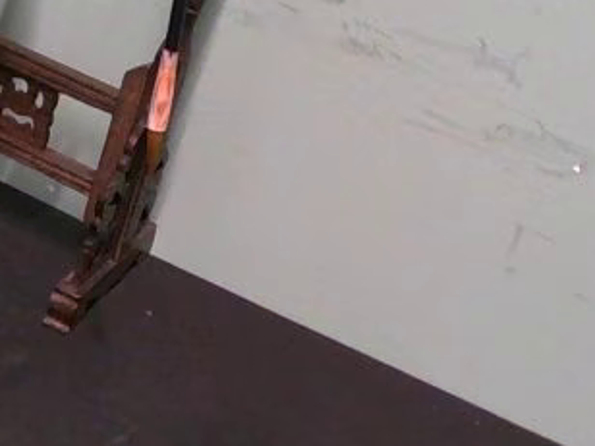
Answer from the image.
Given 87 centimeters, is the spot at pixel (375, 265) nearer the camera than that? Yep
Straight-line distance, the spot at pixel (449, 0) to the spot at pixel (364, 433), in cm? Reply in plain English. The Euclidean distance from the spot at pixel (449, 0) to the spot at pixel (364, 433) measures 21.2 centimeters.
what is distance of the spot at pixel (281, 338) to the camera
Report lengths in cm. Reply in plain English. From the lens, the spot at pixel (281, 338) is about 41.9 centimeters away.
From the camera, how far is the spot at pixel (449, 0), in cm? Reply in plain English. The spot at pixel (449, 0) has a depth from the camera of 35.9 centimeters.
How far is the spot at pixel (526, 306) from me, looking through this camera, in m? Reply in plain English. Relative to the camera, the spot at pixel (526, 306) sits at a depth of 0.398 meters.
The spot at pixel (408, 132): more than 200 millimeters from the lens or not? Yep
